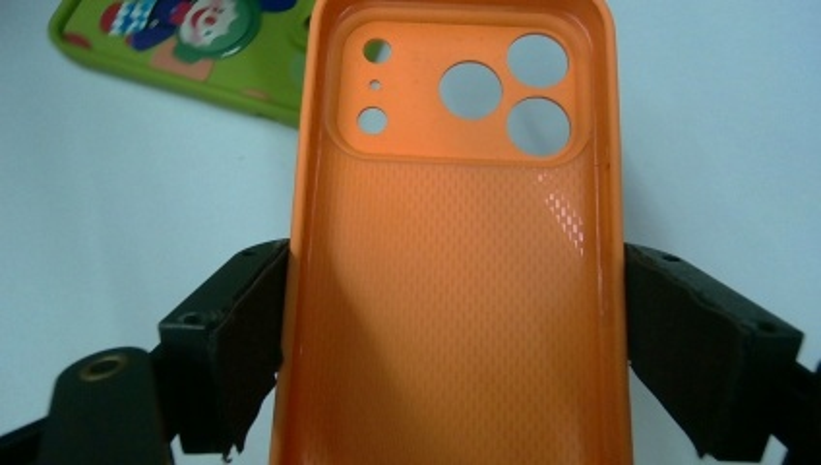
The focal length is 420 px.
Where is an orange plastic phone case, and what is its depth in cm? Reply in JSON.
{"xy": [457, 357], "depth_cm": 8.7}
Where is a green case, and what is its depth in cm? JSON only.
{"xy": [212, 49], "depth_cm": 19.0}
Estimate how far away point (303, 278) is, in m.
0.089
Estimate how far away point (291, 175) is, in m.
0.184
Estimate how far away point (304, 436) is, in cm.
8.5
